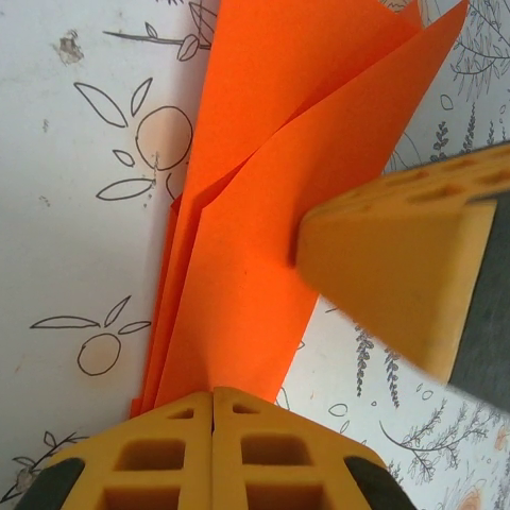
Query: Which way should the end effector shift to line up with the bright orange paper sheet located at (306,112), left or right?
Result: right
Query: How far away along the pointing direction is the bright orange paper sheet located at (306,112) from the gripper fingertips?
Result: about 2.9 cm
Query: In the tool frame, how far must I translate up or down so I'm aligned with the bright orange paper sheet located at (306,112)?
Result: up 6.0 cm
